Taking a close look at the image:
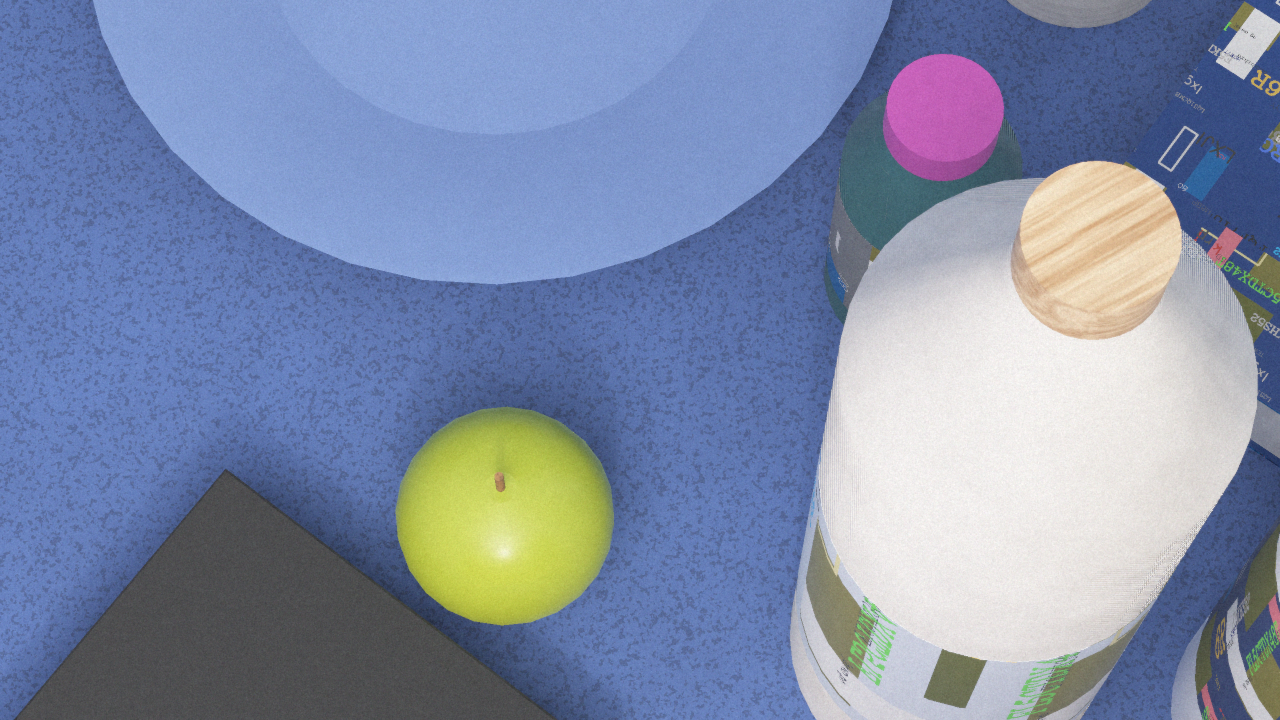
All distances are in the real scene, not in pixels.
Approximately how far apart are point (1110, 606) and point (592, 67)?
0.31 metres

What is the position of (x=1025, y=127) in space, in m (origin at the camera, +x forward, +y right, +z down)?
(0.909, 0.115, -0.070)

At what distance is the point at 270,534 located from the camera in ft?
2.76

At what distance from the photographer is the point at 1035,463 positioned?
0.60 metres

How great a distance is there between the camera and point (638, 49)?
91.4cm

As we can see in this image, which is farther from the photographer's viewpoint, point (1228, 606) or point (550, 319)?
point (550, 319)

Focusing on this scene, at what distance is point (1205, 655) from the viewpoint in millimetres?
800

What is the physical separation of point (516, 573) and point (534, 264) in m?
0.10

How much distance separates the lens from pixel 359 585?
83.5 centimetres

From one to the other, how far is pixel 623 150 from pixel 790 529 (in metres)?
0.12

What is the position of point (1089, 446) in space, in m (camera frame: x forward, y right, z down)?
(0.600, 0.089, 0.017)

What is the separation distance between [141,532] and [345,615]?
0.07 meters

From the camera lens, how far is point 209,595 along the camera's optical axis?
32.86 inches

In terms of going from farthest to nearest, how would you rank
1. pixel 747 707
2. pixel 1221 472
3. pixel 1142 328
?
pixel 747 707 → pixel 1221 472 → pixel 1142 328

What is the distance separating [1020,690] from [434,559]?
175mm

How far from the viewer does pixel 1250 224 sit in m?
0.86

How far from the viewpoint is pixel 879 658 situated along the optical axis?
29.02 inches

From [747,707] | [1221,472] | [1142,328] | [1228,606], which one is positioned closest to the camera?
[1142,328]

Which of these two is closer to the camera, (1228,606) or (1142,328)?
(1142,328)

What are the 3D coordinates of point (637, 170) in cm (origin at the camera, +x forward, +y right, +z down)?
(89.3, -0.1, -5.6)

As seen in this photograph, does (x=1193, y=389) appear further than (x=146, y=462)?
No

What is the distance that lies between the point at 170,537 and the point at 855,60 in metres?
0.24

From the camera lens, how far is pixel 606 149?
89.8 cm
